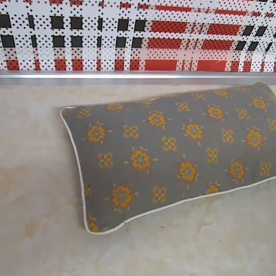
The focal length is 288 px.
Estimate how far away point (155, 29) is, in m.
0.523
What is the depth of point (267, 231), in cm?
40.1
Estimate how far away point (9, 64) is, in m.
0.502
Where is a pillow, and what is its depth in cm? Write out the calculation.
Location: (186, 150)
Opposite edges: (178, 93), (200, 197)
Apparent size = √((200 − 178)² + (197 − 93)²) = 106 px
True size ≈ 15.2 cm
Depth = focal length × true size / apparent size = 288 × 15.2 / 106 = 41.3 cm
